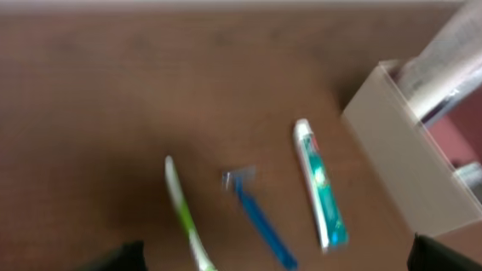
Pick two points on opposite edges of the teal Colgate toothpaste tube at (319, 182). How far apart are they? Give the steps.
Physical size ≈ 2.5 cm
Opposite edges: (307, 186), (329, 180)
Size in pixels = √((329 − 307)² + (186 − 180)²) = 23 px
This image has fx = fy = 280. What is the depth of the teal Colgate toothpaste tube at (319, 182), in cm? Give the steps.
Depth = focal length × physical size / size in pixels = 280 × 2.5 / 23 = 30.4 cm
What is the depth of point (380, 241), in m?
0.31
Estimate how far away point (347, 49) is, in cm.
48.4
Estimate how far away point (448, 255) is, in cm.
7.6
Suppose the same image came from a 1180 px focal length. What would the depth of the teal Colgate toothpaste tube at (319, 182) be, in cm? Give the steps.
Depth = focal length × physical size / size in pixels = 1180 × 2.5 / 23 = 128.3 cm
